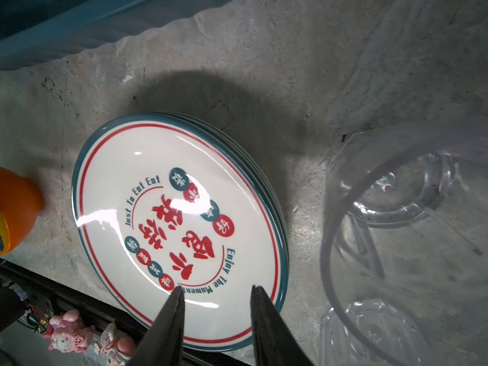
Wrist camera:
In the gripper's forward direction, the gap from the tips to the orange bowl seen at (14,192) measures 6.0 inches.
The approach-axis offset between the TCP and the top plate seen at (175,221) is 3.3 inches.
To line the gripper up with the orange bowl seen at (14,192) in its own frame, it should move 9.4 inches to the left and 1.4 inches down.
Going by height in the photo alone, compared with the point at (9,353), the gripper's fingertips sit higher.
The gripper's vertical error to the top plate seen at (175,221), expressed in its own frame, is 1.0 inches down.
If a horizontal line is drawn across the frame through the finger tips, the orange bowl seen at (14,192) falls above it.
